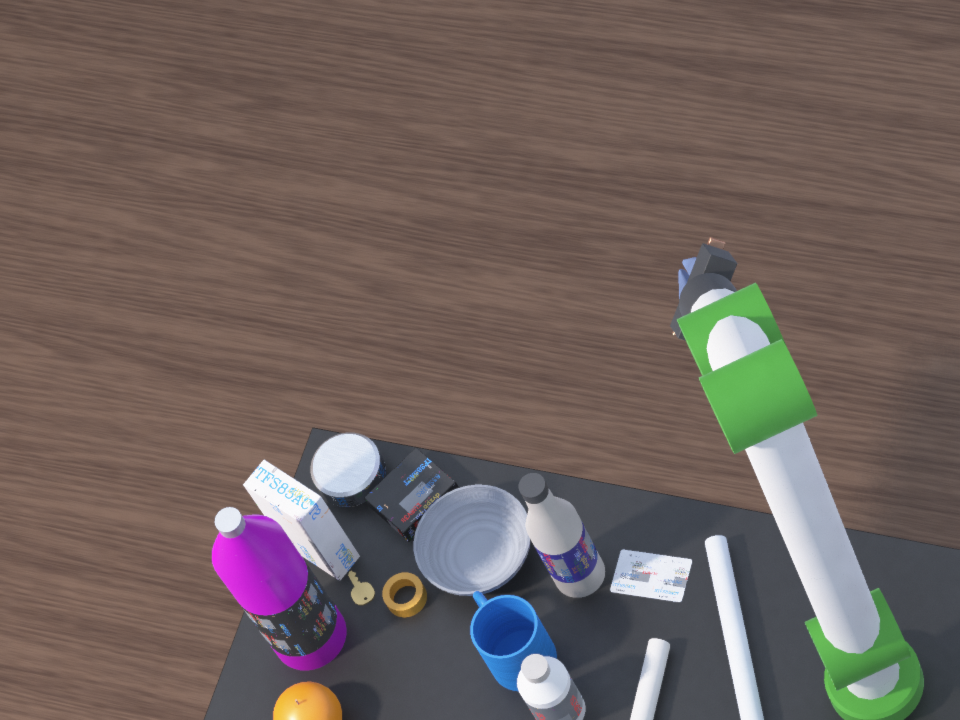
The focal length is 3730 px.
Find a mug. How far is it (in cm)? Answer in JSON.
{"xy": [508, 636], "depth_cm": 425.7}
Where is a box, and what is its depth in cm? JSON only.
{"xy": [409, 492], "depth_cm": 435.4}
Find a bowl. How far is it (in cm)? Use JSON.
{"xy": [472, 540], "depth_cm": 432.8}
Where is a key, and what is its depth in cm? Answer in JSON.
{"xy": [361, 590], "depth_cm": 433.5}
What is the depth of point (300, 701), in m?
4.207
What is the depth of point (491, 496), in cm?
432.0
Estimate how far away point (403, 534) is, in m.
4.339
